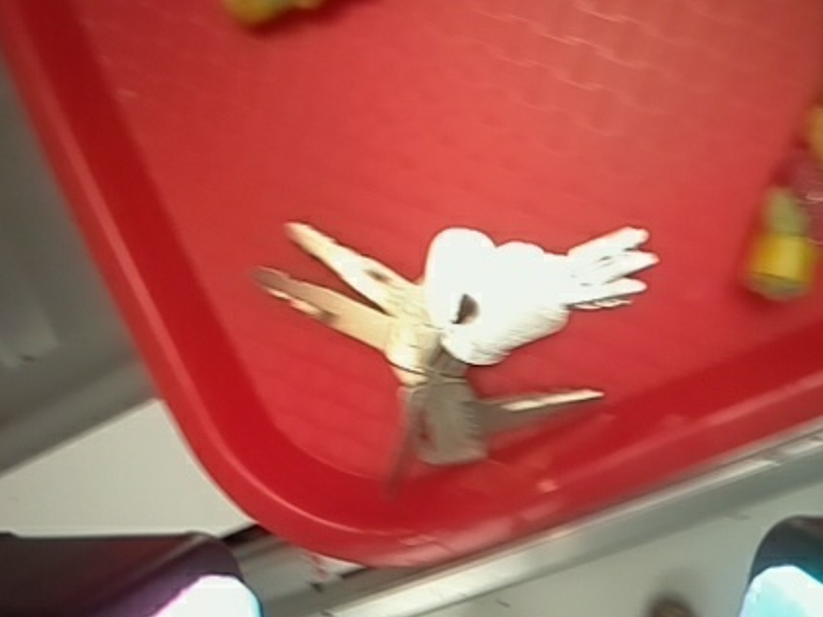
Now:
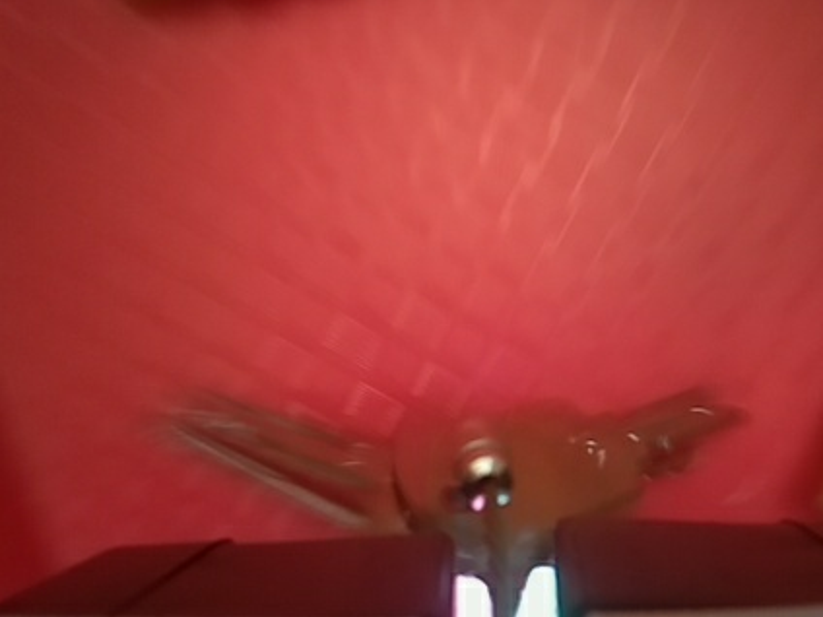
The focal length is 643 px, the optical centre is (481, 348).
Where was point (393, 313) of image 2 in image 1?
[442, 204]
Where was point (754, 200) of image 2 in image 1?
[672, 86]
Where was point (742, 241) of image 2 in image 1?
[668, 115]
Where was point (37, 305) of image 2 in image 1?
[225, 236]
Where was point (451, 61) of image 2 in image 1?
[453, 31]
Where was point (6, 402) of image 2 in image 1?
[215, 300]
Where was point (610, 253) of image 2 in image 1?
[577, 139]
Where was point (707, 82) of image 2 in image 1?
[627, 9]
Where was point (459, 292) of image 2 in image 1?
[482, 183]
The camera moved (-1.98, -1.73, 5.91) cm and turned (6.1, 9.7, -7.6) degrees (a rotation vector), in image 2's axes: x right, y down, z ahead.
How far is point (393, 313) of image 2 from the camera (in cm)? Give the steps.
Same point in image 1: (442, 204)
Lens distortion: small
Without the rotation = (442, 204) rotated by (-6.1, -9.7, 7.6) degrees = (348, 261)
Disparity in y = 261 - 313 = -52 px
Pixels from centre = 261 - 348 = -87 px
Depth = (focal length · move down - pixels from centre · move ahead) / disparity = (643 · (-1.73) - (-87) · 5.91) / (-52) = (-1112.39 - (-514.17)) / (-52) = -598.22 / (-52) = 11.5 cm
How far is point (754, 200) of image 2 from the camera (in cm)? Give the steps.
Same point in image 1: (672, 86)
Lens distortion: small
Without the rotation = (672, 86) rotated by (-6.1, -9.7, 7.6) degrees = (580, 189)
Disparity in x = 580 - 754 = -174 px
Pixels from centre = 580 - 481 = 99 px
Depth = (focal length · move right - pixels from centre · move ahead) / disparity = (643 · (-1.98) - 99 · 5.91) / (-174) = (-1273.14 - 585.09) / (-174) = -1858.23 / (-174) = 10.7 cm
